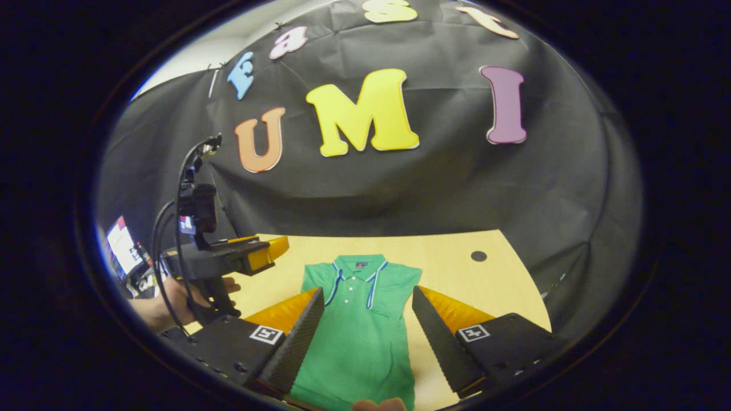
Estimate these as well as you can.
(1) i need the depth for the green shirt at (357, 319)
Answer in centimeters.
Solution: 35.5 centimeters
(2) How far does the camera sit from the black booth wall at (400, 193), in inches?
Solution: 23.9 inches
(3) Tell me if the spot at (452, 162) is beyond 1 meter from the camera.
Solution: no
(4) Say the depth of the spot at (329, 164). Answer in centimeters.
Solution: 61.6 centimeters
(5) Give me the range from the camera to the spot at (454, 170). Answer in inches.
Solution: 20.2 inches
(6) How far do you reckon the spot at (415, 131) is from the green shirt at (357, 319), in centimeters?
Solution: 59.0 centimeters
